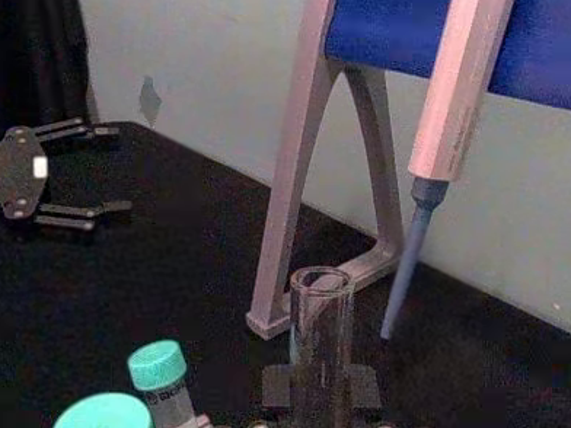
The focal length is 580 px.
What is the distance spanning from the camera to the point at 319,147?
0.589 meters

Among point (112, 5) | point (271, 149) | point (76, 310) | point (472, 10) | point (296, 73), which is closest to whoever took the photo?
point (472, 10)

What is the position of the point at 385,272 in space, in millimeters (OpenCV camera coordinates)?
(87, 51, 501)

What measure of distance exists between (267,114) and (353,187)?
14.1 centimetres

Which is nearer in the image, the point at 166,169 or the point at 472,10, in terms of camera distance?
the point at 472,10

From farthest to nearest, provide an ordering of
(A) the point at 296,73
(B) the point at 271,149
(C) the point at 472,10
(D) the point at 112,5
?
(D) the point at 112,5, (B) the point at 271,149, (A) the point at 296,73, (C) the point at 472,10

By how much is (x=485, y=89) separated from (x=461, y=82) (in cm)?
1.7

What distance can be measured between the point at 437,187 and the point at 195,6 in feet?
1.626

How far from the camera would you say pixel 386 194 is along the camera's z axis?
1.552 ft

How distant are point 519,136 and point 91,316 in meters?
0.360

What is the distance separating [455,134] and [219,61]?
1.515 feet

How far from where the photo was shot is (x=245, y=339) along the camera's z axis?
0.432 meters

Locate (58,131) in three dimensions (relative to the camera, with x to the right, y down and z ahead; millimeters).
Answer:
(-165, -60, 418)

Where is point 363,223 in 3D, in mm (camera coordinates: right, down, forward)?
(78, 9, 578)

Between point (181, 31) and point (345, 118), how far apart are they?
0.962 feet

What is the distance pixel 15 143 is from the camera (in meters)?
0.395

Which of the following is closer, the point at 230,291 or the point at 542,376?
the point at 542,376

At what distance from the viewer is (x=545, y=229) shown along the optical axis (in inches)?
16.77

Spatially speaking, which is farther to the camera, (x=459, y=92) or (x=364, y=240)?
(x=364, y=240)

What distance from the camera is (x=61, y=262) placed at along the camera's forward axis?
537 millimetres

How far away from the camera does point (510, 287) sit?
0.464 metres

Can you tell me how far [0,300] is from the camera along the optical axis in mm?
483

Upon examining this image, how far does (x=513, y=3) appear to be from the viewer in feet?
0.882
